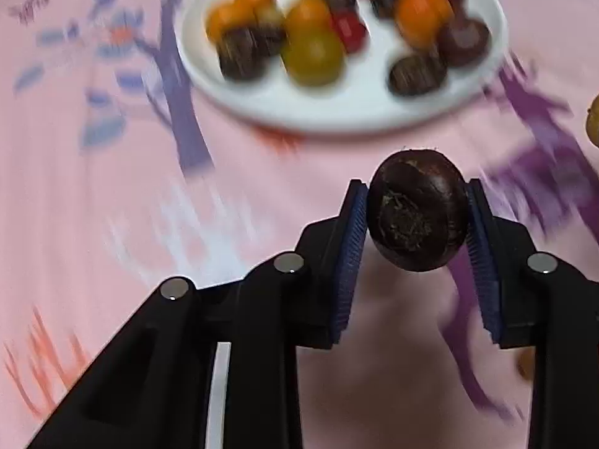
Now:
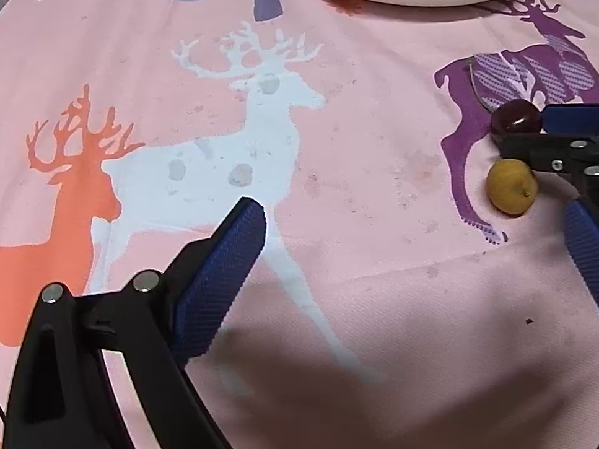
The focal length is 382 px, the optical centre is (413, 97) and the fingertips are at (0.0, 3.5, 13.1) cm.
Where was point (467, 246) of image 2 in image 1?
[487, 433]
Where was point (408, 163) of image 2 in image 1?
[407, 360]
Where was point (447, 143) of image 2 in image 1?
[446, 329]
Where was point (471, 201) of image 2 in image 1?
[483, 388]
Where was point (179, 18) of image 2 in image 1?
[98, 185]
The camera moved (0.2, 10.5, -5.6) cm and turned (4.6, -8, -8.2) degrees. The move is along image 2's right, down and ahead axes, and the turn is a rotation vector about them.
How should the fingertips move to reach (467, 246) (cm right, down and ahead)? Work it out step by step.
Match in image 1: (487, 433)
Lens distortion: too large to triangulate
Depth ≈ 16.3 cm
Right of the camera ≈ 2.5 cm
Down from the camera ≈ 6.8 cm
Offset = (right, down, depth) − fingertips = (2.5, 6.8, 16.3) − (0.0, 3.5, 13.1) = (2.5, 3.3, 3.2) cm
Would closing now pinch that exact spot? no
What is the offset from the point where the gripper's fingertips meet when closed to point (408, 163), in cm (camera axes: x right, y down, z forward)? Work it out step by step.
Match in image 1: (407, 360)
Lens distortion: too large to triangulate
Depth ≈ 19.4 cm
Right of the camera = (x − centre x) × depth ÷ focal length = (408 − 413) × 19.4 ÷ 382 = -0.3 cm
Down from the camera = (y − centre y) × depth ÷ focal length = (163 − 97) × 19.4 ÷ 382 = 3.4 cm
Offset = (right, down, depth) − fingertips = (-0.3, 3.4, 19.4) − (0.0, 3.5, 13.1) = (-0.3, -0.1, 6.3) cm
Would closing now pinch that exact spot? no
